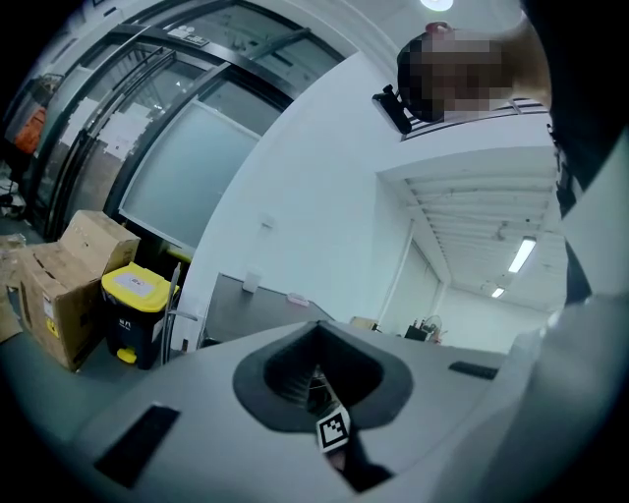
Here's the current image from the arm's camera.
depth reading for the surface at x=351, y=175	137 cm
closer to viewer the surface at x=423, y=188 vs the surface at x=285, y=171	The surface at x=285, y=171
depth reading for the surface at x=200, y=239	106 cm
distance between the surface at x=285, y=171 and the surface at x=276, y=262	71 cm
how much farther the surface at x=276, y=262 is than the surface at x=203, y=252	27 cm
